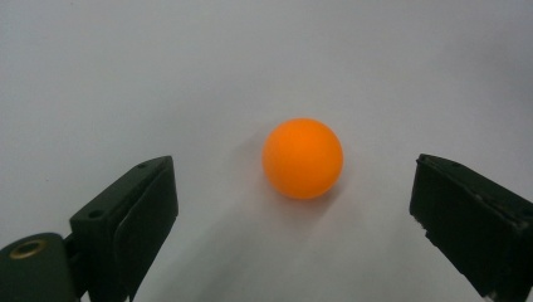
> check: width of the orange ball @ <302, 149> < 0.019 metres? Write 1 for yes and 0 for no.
0
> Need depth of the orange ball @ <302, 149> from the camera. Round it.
0.12 metres.
